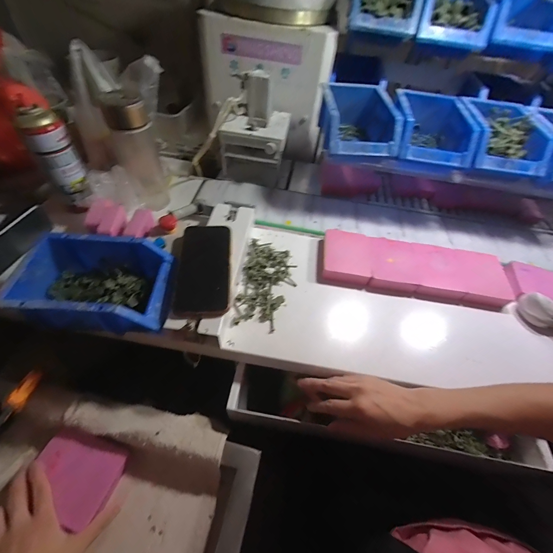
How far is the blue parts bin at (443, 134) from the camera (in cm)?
50.5
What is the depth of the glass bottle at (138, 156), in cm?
50.2
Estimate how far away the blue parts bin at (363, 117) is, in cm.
51.9
